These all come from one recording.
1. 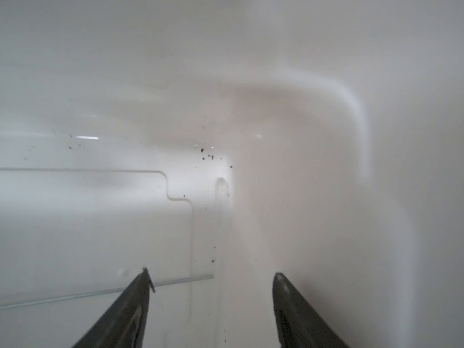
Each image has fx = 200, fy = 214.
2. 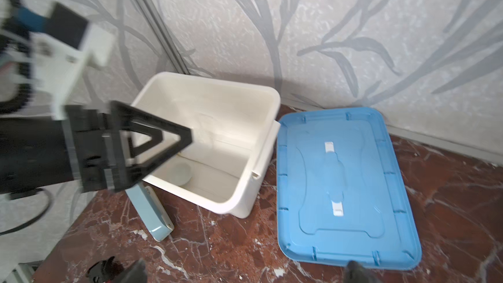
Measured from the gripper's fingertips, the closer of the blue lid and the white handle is the white handle.
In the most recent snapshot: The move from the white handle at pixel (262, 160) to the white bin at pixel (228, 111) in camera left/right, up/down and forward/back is 2.6 inches to the left, 4.2 inches up and 6.2 inches forward.
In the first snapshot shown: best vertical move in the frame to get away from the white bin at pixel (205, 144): down
